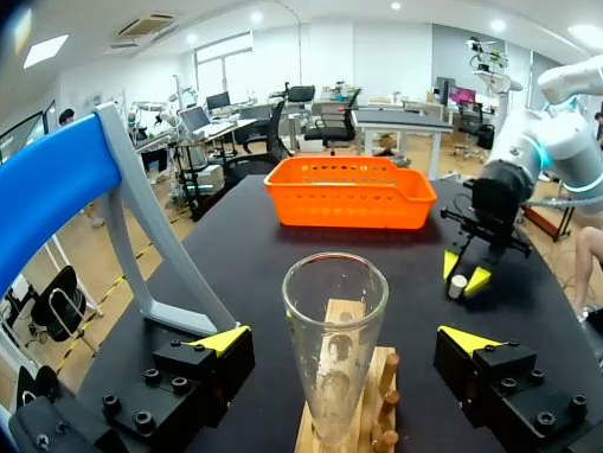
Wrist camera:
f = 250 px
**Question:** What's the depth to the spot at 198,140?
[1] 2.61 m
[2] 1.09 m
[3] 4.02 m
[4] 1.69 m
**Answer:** 4

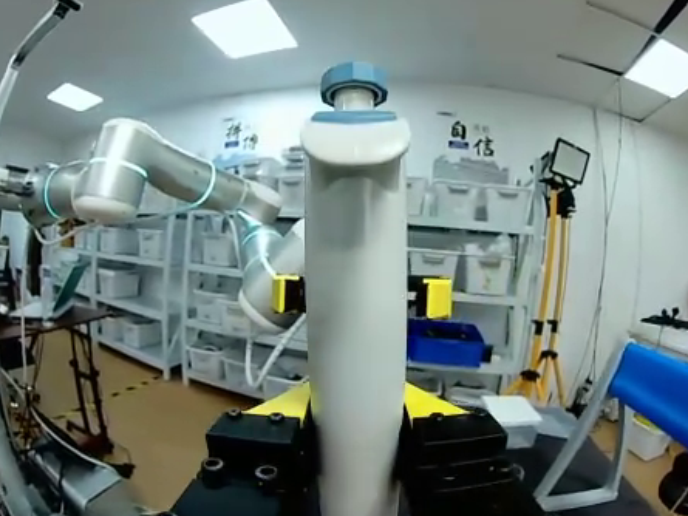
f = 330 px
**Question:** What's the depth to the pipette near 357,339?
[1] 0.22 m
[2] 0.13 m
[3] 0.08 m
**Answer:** 3

